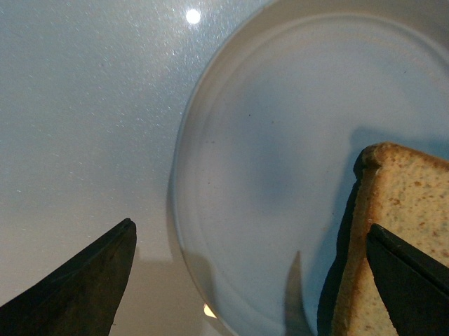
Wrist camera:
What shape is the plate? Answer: Round
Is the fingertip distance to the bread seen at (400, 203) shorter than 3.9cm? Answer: No
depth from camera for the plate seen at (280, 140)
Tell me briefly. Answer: 14.4cm.
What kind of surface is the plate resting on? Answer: A smooth, pale, shiny surface
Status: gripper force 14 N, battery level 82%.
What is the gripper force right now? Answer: 14 N
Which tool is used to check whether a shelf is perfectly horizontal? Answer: A spirit level
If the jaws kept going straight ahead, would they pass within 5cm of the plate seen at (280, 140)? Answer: Yes
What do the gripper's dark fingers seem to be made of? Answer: Black plastic or rubber
